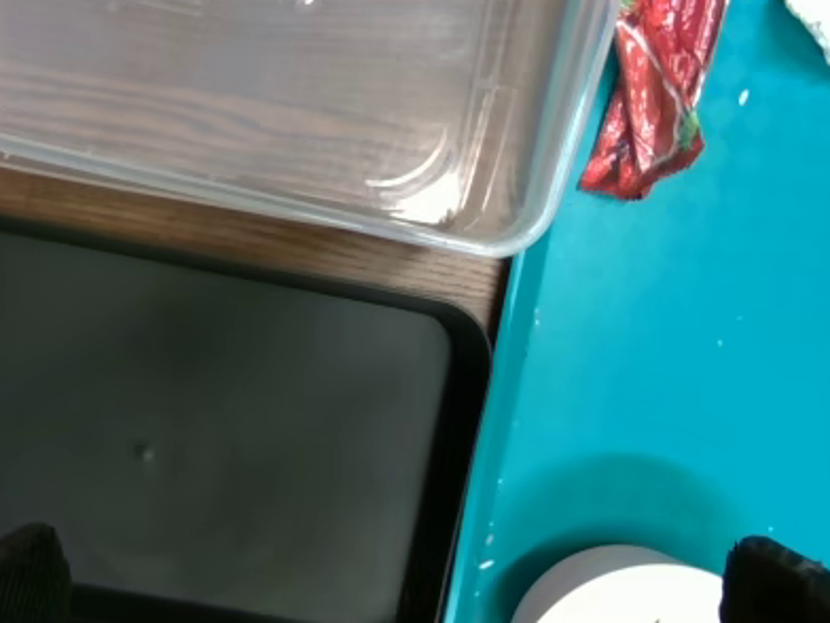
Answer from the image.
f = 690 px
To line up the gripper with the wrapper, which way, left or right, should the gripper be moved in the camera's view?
right

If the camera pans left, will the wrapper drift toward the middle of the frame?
no

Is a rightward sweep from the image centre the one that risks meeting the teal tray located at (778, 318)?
yes

